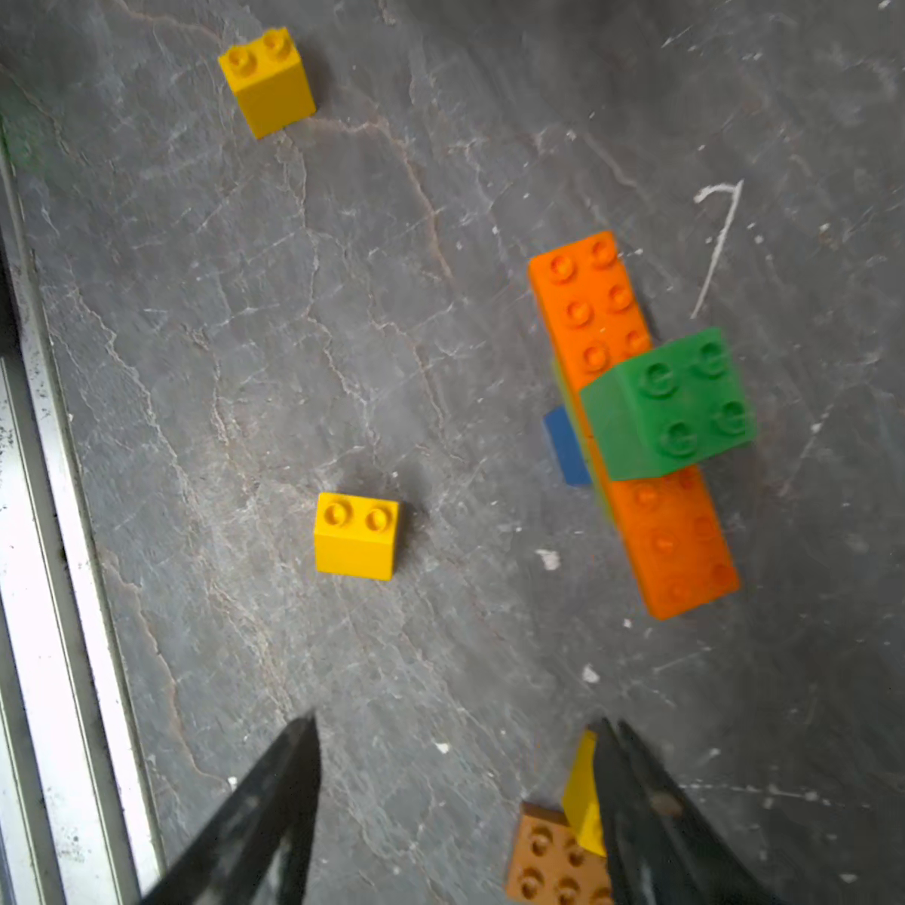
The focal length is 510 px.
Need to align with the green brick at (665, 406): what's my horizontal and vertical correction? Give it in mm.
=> Right 55 mm / up 35 mm
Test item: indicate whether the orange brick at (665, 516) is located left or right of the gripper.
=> Right
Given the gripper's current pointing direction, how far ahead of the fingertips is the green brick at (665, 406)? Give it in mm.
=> About 71 mm
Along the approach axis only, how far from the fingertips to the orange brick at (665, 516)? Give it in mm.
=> About 87 mm
